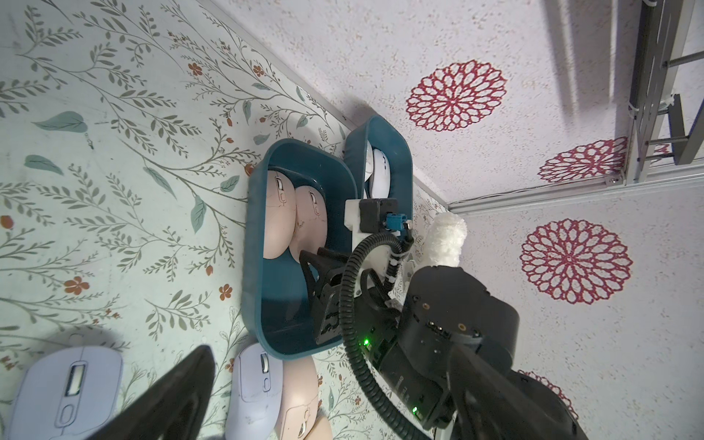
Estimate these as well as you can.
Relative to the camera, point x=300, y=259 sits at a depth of 317 mm.
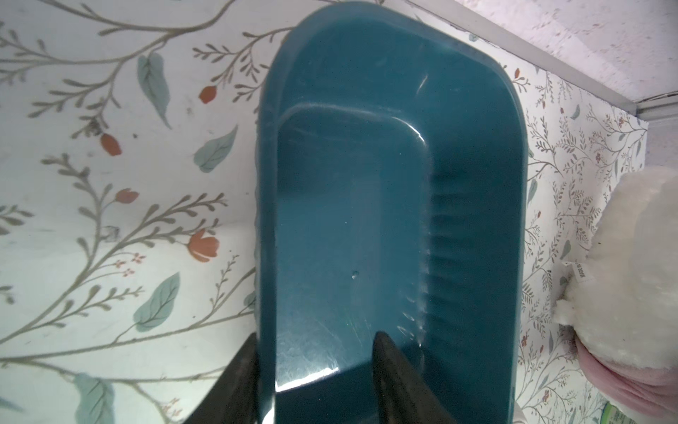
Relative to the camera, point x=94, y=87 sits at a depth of 111 mm.
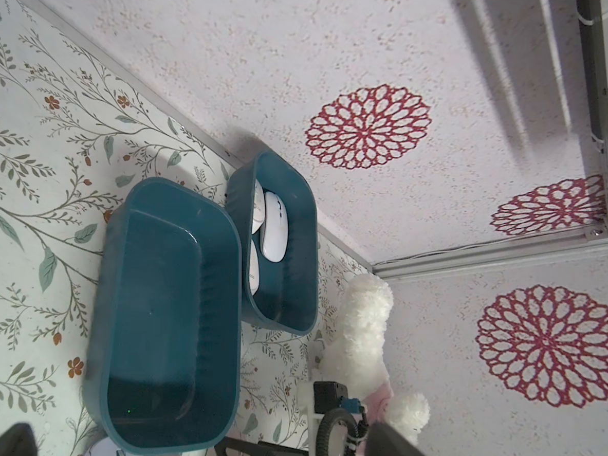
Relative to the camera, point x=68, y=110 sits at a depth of 328 mm.
